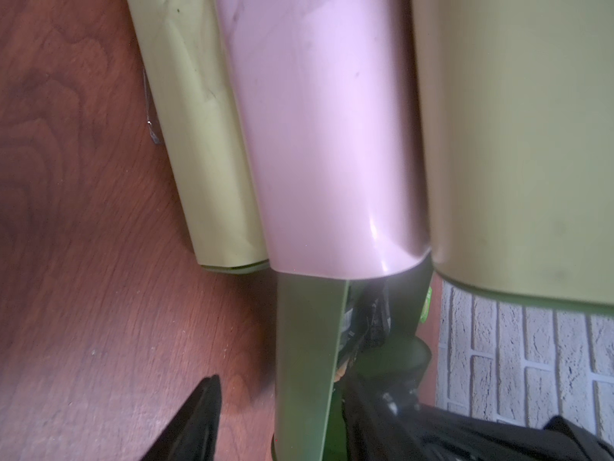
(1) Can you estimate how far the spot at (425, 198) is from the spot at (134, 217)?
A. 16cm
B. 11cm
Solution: A. 16cm
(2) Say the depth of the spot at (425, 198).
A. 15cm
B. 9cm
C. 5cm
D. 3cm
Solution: B. 9cm
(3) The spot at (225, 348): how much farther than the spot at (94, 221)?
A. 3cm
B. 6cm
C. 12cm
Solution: B. 6cm
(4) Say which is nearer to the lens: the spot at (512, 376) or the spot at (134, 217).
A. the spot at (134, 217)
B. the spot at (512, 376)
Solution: A. the spot at (134, 217)
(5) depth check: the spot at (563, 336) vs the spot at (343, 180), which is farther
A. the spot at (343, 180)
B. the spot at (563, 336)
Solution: B. the spot at (563, 336)
